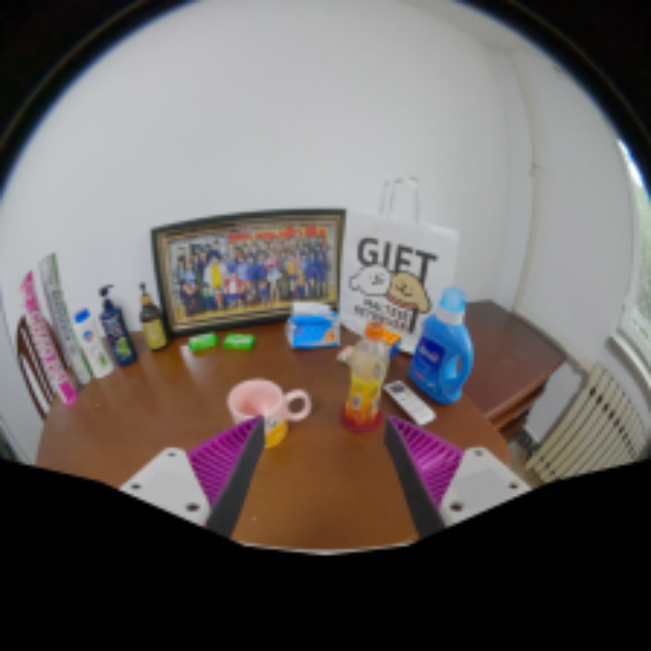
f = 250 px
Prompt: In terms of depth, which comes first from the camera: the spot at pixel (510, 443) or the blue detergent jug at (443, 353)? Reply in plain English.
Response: Measured from the camera, the closer of the spot at pixel (510, 443) and the blue detergent jug at (443, 353) is the blue detergent jug at (443, 353).

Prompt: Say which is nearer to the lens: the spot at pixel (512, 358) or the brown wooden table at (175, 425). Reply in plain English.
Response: Measured from the camera, the closer of the spot at pixel (512, 358) and the brown wooden table at (175, 425) is the brown wooden table at (175, 425).

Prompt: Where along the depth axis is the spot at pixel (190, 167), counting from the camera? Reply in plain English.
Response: The distance from the camera to the spot at pixel (190, 167) comes out to 579 millimeters.

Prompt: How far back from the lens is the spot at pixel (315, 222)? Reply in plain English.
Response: The distance between the lens and the spot at pixel (315, 222) is 768 millimeters.

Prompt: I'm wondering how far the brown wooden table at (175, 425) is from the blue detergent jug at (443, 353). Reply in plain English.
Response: Taking depth into account, the blue detergent jug at (443, 353) and the brown wooden table at (175, 425) are 584 millimeters apart.

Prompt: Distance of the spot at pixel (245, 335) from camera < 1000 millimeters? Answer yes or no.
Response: Yes

